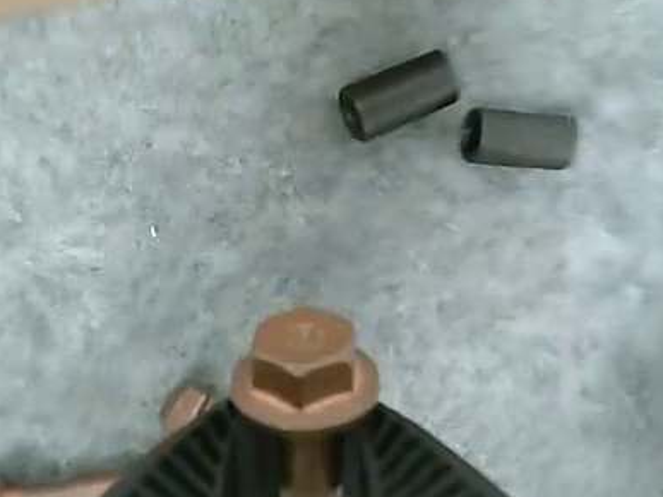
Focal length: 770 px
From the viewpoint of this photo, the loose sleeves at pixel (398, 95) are 23.9 cm away.
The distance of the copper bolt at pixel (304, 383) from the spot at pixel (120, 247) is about 14.4 cm.
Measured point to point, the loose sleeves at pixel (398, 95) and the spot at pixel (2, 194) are 12.1 cm apart.
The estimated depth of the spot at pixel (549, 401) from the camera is 27.2 cm.
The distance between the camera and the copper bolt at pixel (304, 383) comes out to 10.8 cm.
